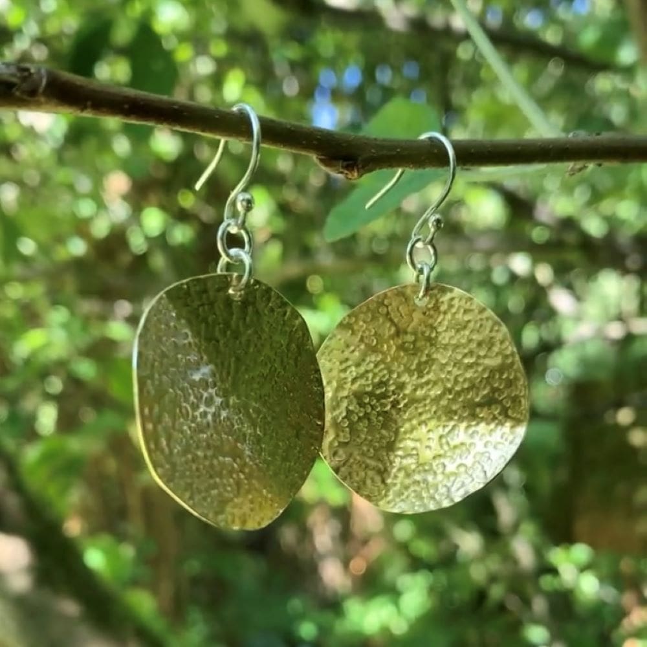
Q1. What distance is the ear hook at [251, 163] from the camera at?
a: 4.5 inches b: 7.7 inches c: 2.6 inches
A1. b

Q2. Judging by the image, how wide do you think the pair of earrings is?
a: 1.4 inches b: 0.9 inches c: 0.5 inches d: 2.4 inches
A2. d

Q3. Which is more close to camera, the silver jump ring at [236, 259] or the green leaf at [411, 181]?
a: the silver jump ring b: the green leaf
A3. a

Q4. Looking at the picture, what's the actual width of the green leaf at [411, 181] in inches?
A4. 0.6 inches

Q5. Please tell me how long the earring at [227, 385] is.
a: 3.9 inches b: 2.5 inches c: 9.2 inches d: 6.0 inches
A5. b

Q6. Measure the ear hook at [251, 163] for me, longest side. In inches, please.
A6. 0.6 inches

